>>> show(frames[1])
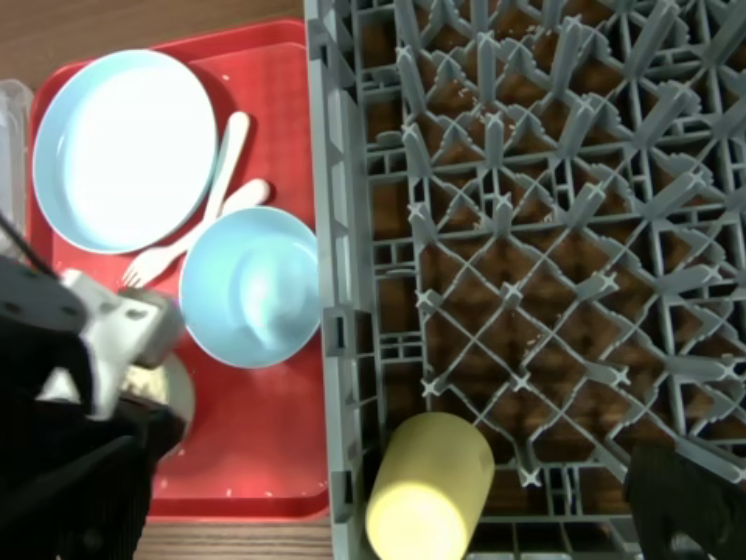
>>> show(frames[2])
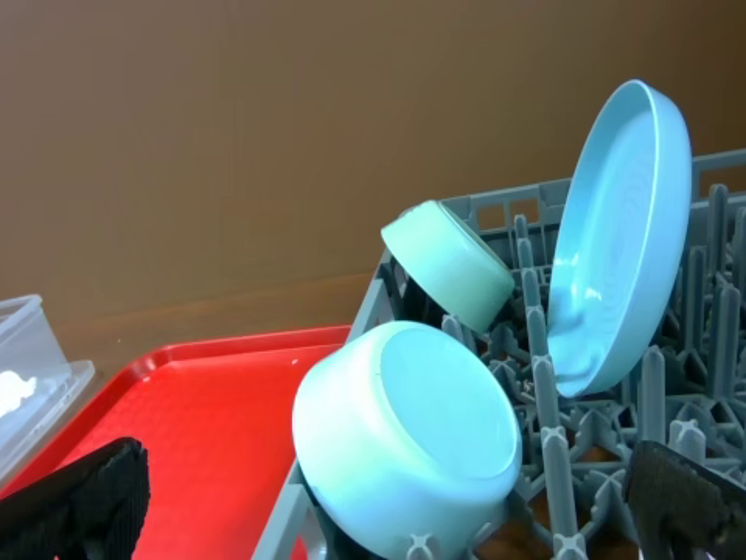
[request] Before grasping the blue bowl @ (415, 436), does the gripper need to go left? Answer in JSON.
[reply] {"result": false}
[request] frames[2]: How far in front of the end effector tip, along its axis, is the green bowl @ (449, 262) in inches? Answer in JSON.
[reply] {"result_in": 10.3}
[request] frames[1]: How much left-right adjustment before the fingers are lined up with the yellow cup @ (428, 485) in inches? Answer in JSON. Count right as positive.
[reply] {"right_in": 0.9}
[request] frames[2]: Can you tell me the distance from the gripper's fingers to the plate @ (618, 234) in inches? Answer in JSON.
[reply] {"result_in": 11.5}
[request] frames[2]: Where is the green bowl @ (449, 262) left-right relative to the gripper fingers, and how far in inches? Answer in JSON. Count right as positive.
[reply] {"right_in": 1.7}
